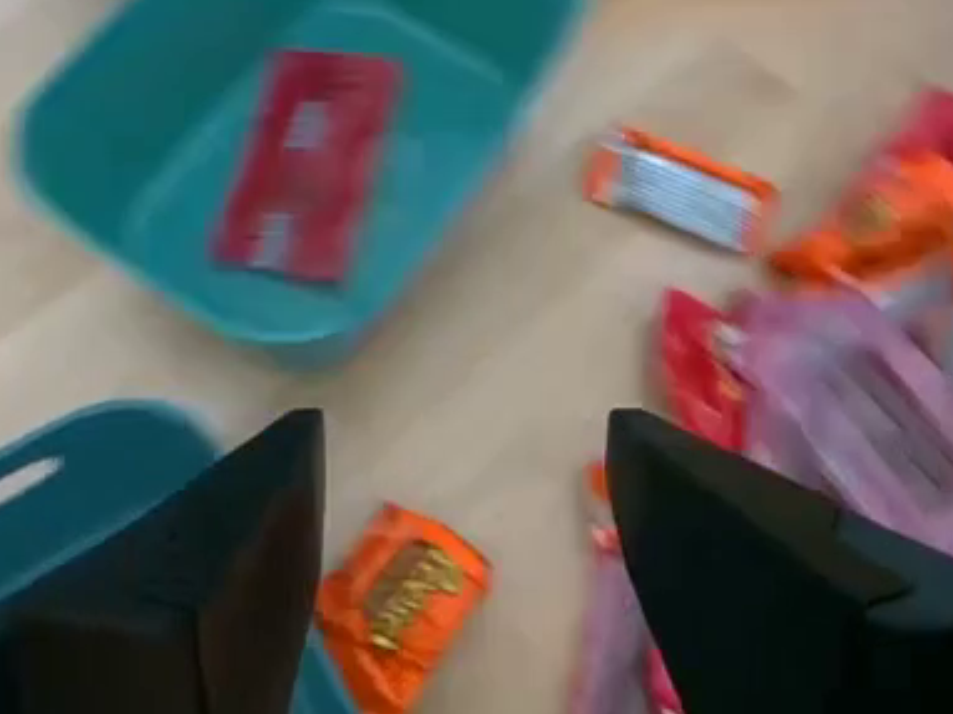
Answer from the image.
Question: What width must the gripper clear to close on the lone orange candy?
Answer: 3.4 centimeters.

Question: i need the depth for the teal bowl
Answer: 26.4 centimeters.

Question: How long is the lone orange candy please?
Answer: 7.9 centimeters.

